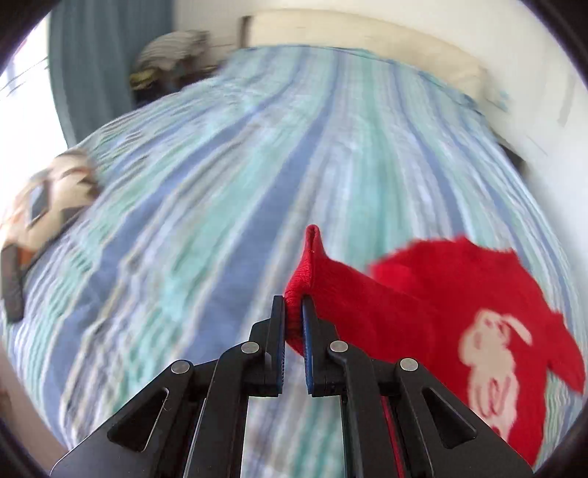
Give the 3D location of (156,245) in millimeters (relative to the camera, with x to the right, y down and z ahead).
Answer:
(-187, 1, 274)

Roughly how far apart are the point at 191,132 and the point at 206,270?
440mm

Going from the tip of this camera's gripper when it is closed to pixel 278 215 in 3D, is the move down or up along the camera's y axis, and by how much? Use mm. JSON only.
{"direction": "up", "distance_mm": 76}

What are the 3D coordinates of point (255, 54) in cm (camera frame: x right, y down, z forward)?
(-22.6, -122.0, 106.3)

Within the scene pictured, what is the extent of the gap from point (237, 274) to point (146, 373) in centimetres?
16.0

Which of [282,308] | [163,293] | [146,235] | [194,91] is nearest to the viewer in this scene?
[282,308]

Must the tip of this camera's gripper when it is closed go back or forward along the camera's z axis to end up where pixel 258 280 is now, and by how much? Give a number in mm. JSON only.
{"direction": "forward", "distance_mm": 122}

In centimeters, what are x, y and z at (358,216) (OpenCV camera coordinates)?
(10.1, -4.2, 32.6)

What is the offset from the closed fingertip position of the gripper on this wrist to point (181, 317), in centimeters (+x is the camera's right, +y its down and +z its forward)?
(-12.0, 4.5, 8.9)

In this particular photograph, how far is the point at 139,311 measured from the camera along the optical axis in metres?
0.219

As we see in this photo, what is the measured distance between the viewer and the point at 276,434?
15.3 cm

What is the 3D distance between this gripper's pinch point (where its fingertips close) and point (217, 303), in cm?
13.2

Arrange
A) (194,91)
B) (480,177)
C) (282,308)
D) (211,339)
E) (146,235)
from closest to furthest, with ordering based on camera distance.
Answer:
1. (282,308)
2. (211,339)
3. (146,235)
4. (480,177)
5. (194,91)

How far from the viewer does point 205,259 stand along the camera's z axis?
10.44 inches

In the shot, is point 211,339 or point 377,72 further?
point 377,72

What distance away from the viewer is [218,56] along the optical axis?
136.3cm

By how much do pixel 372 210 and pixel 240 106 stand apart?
59.4 centimetres

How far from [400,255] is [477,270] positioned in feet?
0.494

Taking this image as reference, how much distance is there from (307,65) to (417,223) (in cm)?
112.1

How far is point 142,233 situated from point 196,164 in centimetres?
18.0

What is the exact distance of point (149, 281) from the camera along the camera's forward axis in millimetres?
243

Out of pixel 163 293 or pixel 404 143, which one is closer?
pixel 163 293

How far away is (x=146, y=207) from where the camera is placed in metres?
0.316

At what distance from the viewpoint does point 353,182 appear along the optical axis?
0.378 m

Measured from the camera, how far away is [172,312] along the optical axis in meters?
0.222

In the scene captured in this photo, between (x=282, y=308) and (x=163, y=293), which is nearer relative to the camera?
(x=282, y=308)

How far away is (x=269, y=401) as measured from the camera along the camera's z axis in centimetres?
17.3
